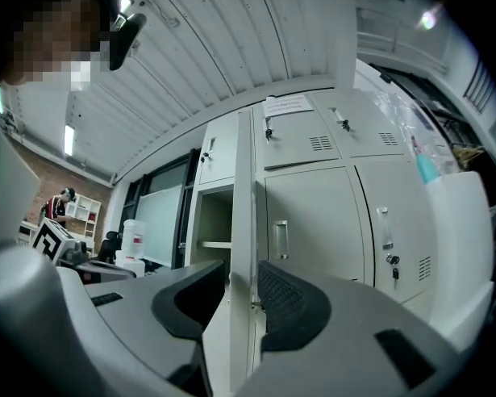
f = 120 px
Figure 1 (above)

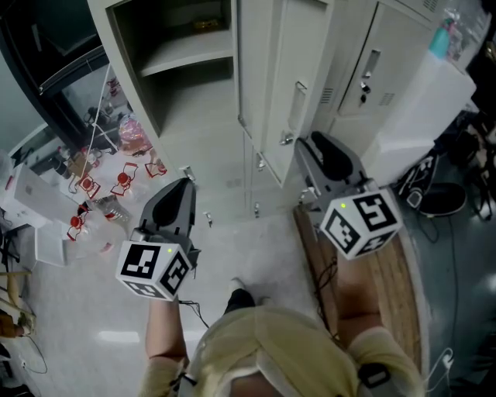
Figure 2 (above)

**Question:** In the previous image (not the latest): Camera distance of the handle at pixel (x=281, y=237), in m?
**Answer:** 0.33 m

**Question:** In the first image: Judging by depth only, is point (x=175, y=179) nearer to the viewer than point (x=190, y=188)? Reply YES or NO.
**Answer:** NO

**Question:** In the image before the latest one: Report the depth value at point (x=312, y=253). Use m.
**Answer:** 0.29 m

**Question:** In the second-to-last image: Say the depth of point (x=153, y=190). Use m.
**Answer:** 2.31 m

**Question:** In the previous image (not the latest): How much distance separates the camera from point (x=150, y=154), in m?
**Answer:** 1.95 m

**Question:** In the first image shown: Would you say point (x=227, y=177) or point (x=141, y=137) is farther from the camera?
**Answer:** point (x=141, y=137)

